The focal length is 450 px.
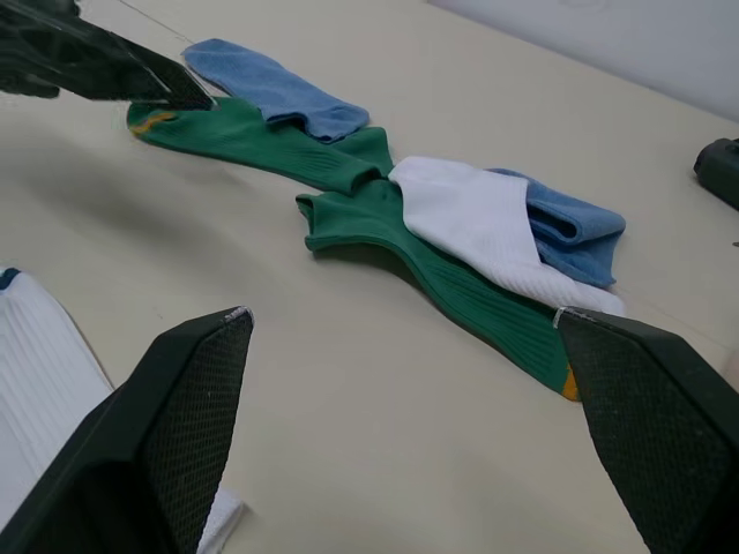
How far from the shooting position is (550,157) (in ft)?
1.331

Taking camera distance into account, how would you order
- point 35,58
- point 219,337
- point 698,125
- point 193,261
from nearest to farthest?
point 219,337, point 35,58, point 193,261, point 698,125

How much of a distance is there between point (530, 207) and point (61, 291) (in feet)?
0.940

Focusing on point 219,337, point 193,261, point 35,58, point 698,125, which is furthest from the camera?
point 698,125

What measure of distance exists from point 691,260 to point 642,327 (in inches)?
12.31

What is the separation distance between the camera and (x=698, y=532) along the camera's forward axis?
0.062m

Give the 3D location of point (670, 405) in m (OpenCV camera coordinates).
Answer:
(0.044, 0.020, 0.066)

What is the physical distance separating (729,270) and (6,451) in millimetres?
441

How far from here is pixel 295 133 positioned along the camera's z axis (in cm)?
35.5

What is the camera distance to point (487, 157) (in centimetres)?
39.2

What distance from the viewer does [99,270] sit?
248 mm

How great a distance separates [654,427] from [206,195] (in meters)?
0.292

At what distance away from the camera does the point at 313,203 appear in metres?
0.291

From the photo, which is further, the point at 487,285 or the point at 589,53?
the point at 589,53

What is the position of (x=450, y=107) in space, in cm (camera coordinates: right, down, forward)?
(8.1, -16.3, 44.6)

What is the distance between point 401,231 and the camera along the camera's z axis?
0.289 metres

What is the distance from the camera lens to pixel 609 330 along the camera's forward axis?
0.265 ft

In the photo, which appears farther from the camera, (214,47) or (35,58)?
(214,47)

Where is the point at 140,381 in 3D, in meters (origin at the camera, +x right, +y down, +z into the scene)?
(-0.034, 0.016, 0.066)

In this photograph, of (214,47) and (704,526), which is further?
(214,47)

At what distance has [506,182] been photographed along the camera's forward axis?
1.040ft

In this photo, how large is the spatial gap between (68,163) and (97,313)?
5.72 inches
